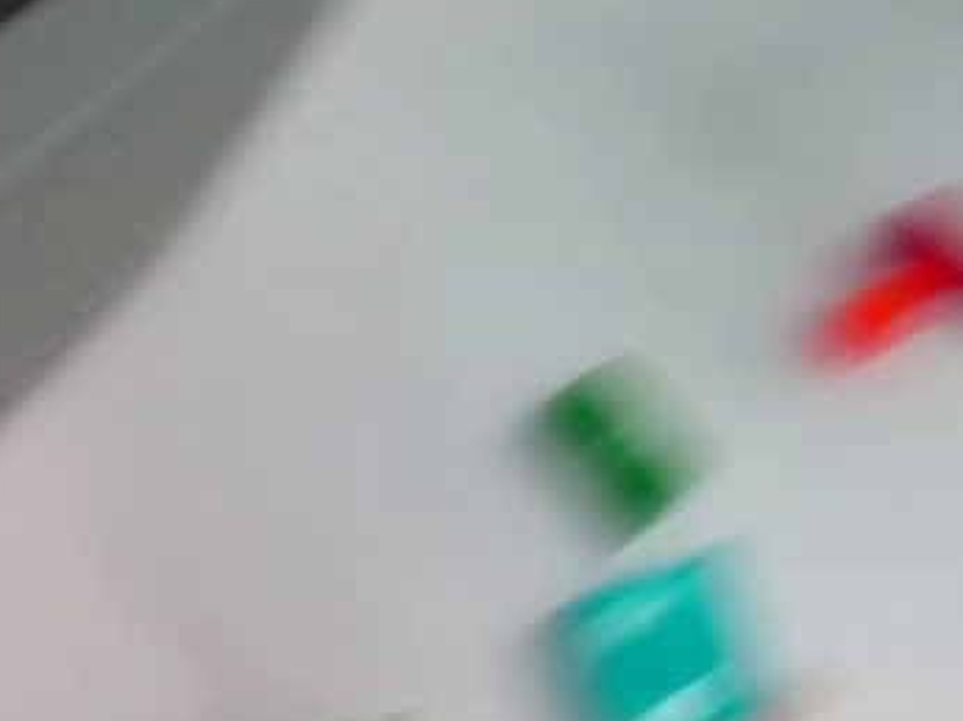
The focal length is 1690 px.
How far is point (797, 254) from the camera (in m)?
0.396
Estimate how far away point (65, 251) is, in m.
0.209
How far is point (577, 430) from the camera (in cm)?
33.9
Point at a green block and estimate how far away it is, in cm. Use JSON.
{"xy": [605, 424], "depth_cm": 34.6}
